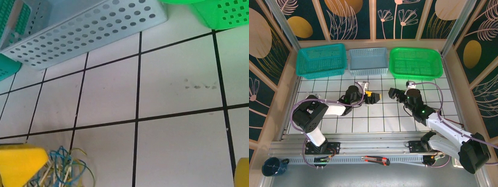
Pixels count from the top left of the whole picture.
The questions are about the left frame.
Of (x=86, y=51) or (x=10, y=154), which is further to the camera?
(x=86, y=51)

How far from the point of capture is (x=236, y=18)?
0.836 ft

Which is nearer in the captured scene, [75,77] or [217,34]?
[217,34]

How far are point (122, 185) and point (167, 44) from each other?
18.5cm

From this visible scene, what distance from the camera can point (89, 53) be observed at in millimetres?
399

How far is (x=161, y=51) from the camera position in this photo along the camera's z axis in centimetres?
32.2

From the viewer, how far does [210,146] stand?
23.7 centimetres

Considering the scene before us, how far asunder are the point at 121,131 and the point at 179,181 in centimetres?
9.1

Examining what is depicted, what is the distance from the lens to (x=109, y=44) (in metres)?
0.383

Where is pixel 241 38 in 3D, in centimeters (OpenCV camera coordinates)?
(13.0, -6.1, 27.1)

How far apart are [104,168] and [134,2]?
20.9 centimetres

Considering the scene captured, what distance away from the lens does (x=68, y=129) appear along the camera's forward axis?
344 mm

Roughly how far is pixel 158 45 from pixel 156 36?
2.0 cm

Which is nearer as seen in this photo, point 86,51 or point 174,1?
point 174,1

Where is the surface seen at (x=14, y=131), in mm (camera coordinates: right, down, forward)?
(-193, 66, 410)

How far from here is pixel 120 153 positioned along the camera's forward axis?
0.284m

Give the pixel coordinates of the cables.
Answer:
[61, 180]

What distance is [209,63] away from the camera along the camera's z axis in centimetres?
27.7
